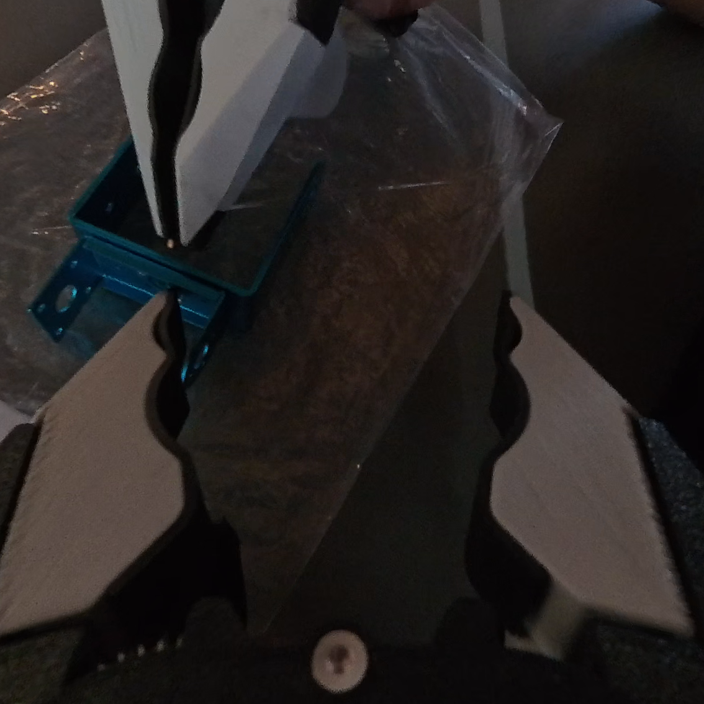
**Depth estimate for point <635, 505>, please.
(a) 3.4 cm (b) 7.4 cm**
b

**Tell me the distance from the camera to point <461, 413>.
(a) 61.7 cm (b) 117.2 cm (c) 17.1 cm (d) 32.4 cm**
c

**What's farther from the viewpoint: point <467, 300> or point <127, 491>?
(a) point <127, 491> (b) point <467, 300>**
b

**What's the camera depth reading for the blue bracket at <139, 275>?
(a) 7.0 cm (b) 14.5 cm**
b

**Work out how much farther point <72, 328> lies from the camera than point <151, 35> does.
(a) 5.5 cm (b) 10.9 cm (c) 2.8 cm (d) 21.6 cm**
c

**how far is it point <285, 350> to the blue bracket at <139, 275>
(a) 1.6 cm (b) 4.9 cm (c) 2.8 cm (d) 8.8 cm**
b

**Under 7 cm from the camera, point <285, 350>?
(a) No (b) Yes**
a

**I'm wondering how far point <461, 413> is from point <635, 505>.
(a) 5.9 cm (b) 3.6 cm (c) 9.7 cm**
c

